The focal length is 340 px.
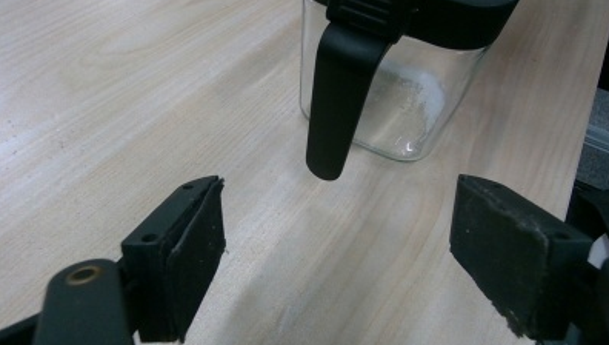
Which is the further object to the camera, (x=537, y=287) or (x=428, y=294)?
(x=428, y=294)

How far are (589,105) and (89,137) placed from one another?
0.915ft

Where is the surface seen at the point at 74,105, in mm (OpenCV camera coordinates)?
(-121, -35, 178)

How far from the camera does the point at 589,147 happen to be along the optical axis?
931 mm

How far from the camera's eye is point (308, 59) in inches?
5.69

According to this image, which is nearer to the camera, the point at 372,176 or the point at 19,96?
the point at 372,176

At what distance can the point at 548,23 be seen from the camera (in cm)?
24.5

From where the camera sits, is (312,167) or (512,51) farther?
(512,51)

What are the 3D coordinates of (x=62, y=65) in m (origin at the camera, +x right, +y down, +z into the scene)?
(-0.141, -0.062, 0.196)

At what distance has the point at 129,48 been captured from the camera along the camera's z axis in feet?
0.68

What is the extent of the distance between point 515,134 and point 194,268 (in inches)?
7.01

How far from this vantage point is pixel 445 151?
169mm

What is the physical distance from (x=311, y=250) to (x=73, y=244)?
3.76 inches

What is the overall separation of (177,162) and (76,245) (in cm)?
5.2

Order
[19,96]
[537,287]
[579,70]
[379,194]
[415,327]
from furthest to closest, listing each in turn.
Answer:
[579,70], [19,96], [379,194], [415,327], [537,287]

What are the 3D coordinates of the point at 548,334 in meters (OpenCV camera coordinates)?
(0.050, 0.033, 0.067)

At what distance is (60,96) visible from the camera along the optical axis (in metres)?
0.18

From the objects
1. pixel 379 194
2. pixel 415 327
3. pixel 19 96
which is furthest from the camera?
pixel 19 96

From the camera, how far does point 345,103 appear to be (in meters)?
0.10

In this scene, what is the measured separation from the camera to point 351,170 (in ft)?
0.53

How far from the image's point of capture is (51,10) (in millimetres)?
227

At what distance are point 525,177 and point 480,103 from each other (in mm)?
52

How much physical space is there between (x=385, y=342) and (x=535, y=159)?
0.407 ft
